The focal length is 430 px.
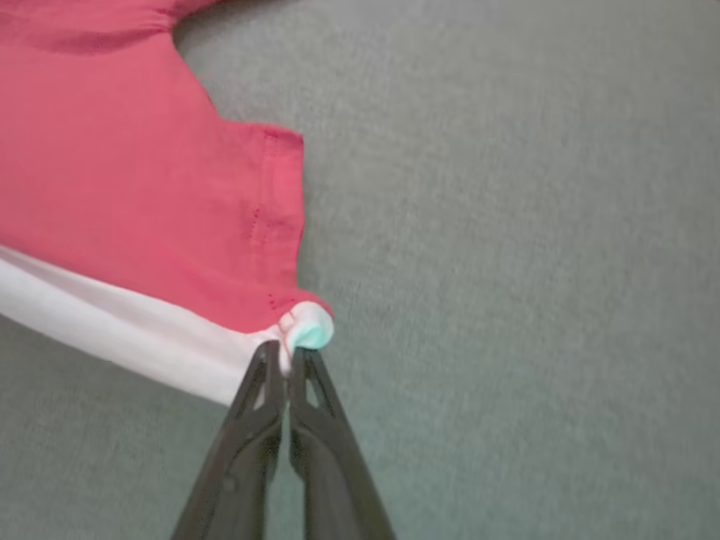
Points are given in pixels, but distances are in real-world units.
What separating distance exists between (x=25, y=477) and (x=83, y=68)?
0.224 m

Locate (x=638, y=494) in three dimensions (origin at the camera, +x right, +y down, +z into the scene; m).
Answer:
(0.110, 0.090, 0.181)

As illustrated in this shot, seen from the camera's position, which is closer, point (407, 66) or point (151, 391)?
point (151, 391)

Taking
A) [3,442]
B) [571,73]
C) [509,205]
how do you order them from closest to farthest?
[3,442] < [509,205] < [571,73]

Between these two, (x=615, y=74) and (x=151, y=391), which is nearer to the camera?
(x=151, y=391)

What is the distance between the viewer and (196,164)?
0.217m

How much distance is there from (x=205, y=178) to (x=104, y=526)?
0.536 feet

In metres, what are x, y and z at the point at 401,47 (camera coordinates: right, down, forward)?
(0.022, -0.125, 0.266)

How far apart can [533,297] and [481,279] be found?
24 millimetres

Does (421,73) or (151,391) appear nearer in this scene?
(151,391)

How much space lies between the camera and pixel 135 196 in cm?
20.2

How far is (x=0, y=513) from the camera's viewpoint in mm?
141

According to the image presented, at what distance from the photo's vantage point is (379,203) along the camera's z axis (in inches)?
8.51

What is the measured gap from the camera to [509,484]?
0.570 feet

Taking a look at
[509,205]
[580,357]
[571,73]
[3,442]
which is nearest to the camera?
[3,442]

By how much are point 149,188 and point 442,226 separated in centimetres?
14.3

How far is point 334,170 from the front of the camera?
0.220 meters

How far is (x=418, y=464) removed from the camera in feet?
0.559

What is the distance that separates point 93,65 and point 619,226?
0.301m

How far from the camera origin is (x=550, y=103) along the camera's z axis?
27.7 centimetres

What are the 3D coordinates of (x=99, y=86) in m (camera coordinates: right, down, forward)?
(-0.146, -0.105, 0.234)

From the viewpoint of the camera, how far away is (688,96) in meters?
0.306

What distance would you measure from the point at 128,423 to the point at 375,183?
0.157 meters
